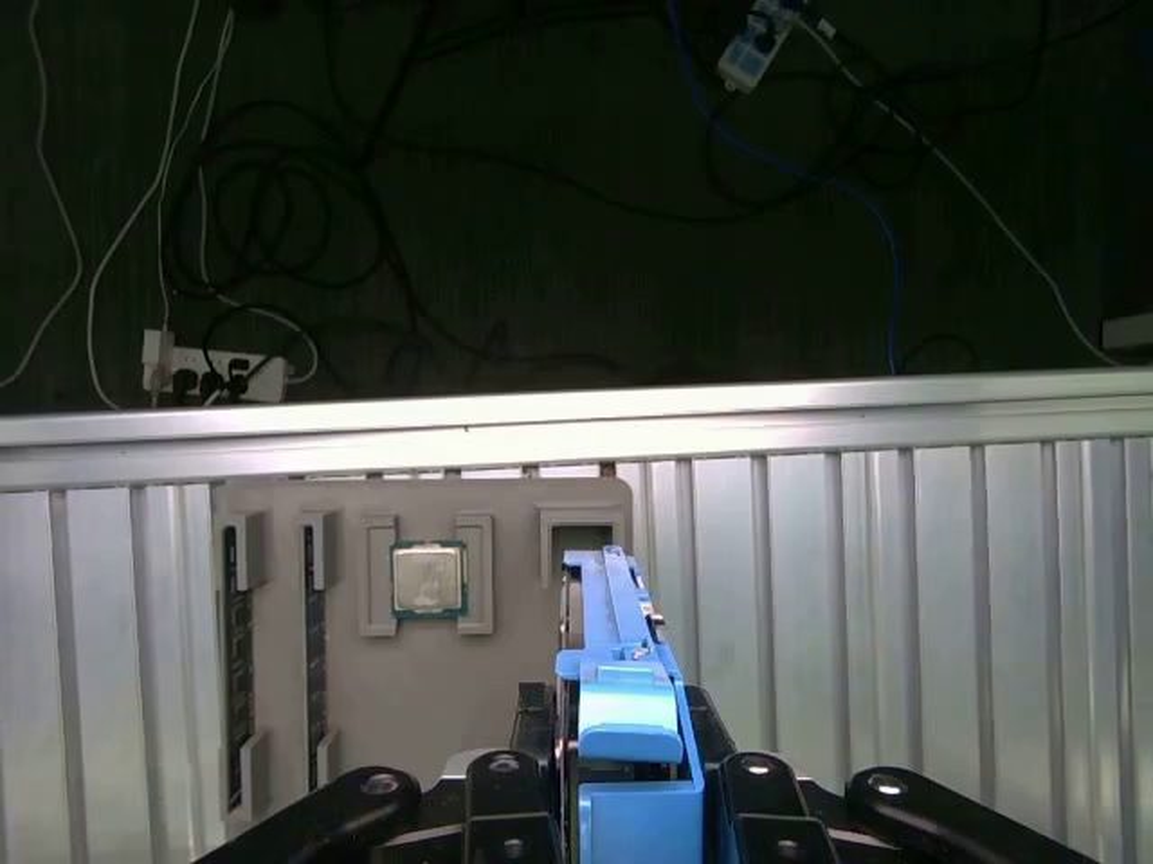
Q: Along the viewing direction, how far away is the square processor chip, in cm? A rough figure will do.
A: 34
Q: Which of these two is further from the camera: the power strip, the ribbed metal table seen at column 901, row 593?
A: power strip
Q: Need to know the nearer one: the disk or the grey tray.
A: disk
Q: Looking at the picture, what's the actual width of the square processor chip, in cm? A rough figure will do.
A: 4
Q: I'd like to know the distance between the power strip seen at column 208, row 375 and the disk seen at column 618, row 621. [cm] A rough figure will do.
A: 117
